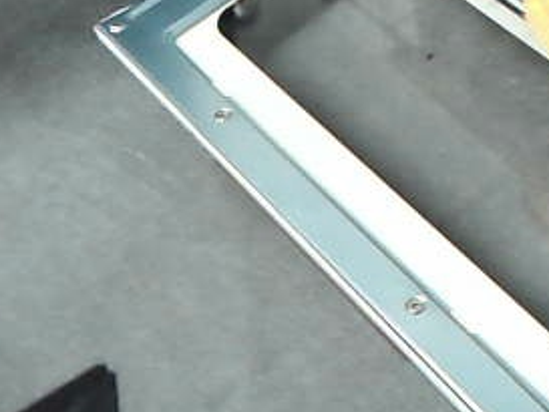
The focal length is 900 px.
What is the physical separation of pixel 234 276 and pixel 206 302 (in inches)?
0.64

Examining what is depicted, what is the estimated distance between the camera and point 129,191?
1.419 feet

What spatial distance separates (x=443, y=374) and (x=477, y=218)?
93 mm

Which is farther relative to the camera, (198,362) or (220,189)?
(220,189)

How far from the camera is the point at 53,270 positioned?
1.373 feet

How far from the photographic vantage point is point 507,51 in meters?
0.42

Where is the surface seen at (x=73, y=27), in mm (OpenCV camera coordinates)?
(-106, -96, 495)

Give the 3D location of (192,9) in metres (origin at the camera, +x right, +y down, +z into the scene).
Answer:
(-0.039, -0.094, 0.434)

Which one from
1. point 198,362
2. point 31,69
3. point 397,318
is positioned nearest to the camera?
point 397,318

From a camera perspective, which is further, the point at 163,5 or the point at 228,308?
the point at 163,5

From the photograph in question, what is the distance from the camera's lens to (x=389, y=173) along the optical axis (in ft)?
1.33

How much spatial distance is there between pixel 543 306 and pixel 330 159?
0.344ft

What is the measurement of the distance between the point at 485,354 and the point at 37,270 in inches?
8.26

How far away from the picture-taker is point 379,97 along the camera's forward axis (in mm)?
428

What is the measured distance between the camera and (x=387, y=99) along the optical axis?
42.6 cm

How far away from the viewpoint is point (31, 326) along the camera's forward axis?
0.41 meters

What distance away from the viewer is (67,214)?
0.43m

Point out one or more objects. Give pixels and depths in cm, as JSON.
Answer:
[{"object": "door", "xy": [377, 256], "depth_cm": 34.4}]
